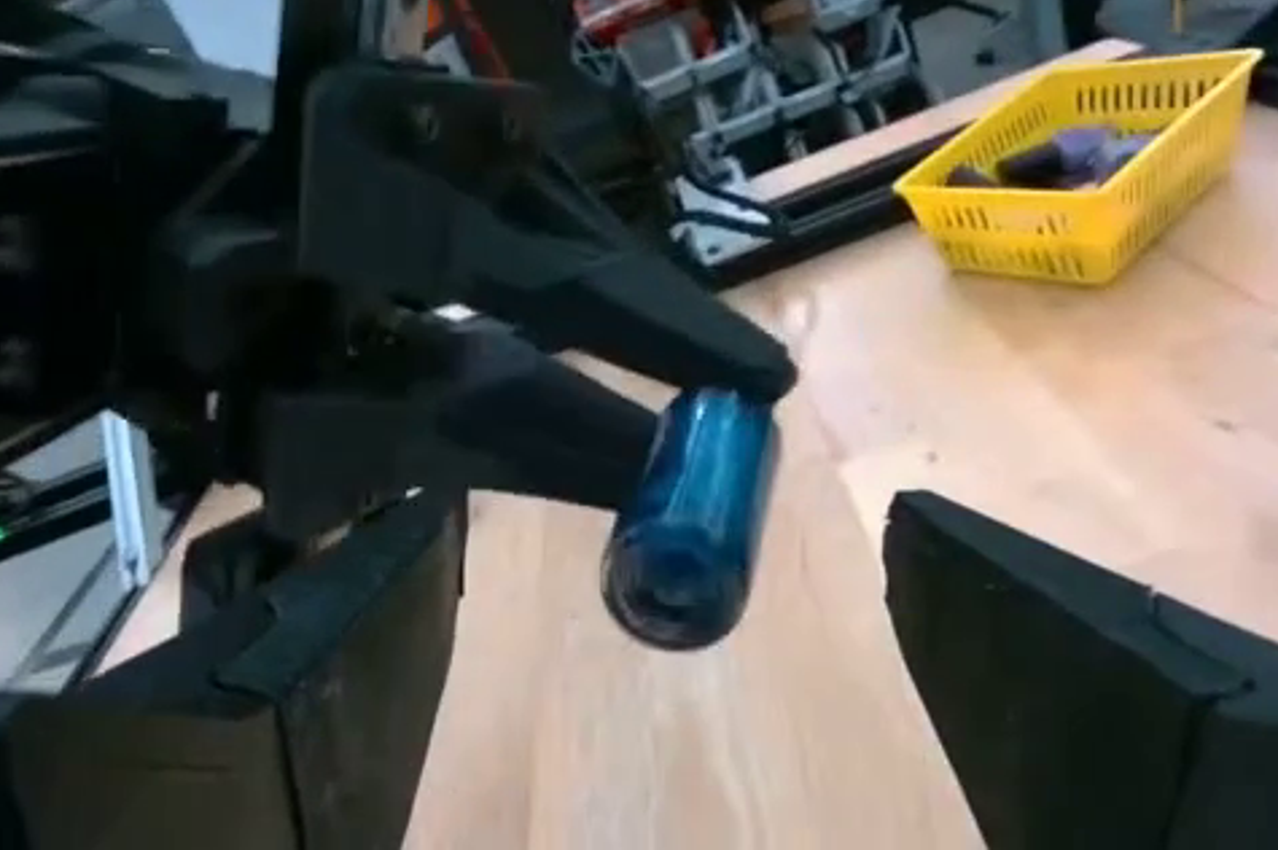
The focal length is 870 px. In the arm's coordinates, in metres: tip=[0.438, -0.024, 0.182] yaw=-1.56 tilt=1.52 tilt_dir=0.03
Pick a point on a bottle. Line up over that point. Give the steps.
Bottle: pixel (684, 512)
Spot straight below the gripper: (666, 515)
Error right in the picture ≈ 0.003 m
Error up in the picture ≈ -0.005 m
Picture right, in the arm's axes = (cos(yaw), sin(yaw)) = (cos(-1.56), sin(-1.56)) = (0.011, -1.000)
Picture up, in the arm's axes = (-sin(yaw), cos(yaw)) = (1.000, 0.011)
Move = error right × picture right + error up × picture up = 0.003 × (0.011, -1.000) + (-0.005) × (1.000, 0.011) = (-0.005, -0.003) m
New position = tip + move = (0.438, -0.024) + (-0.005, -0.003) = (0.433, -0.027) m
Length of the move = √((-0.005)² + (-0.003)²) = 0.006 m
Lined up before moving (within 0.02 m)? 0.006 < 0.02, so yes
